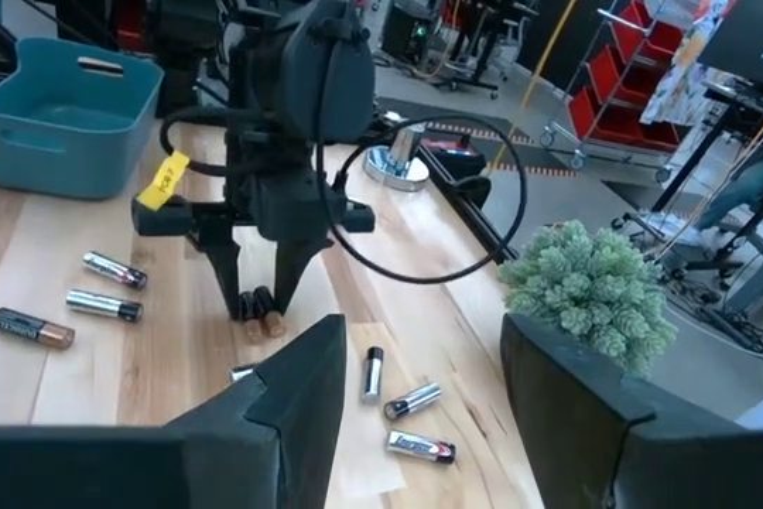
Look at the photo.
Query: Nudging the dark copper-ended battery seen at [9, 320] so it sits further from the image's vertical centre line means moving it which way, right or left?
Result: left
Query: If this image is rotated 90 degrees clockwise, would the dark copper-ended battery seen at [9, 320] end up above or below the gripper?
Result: above
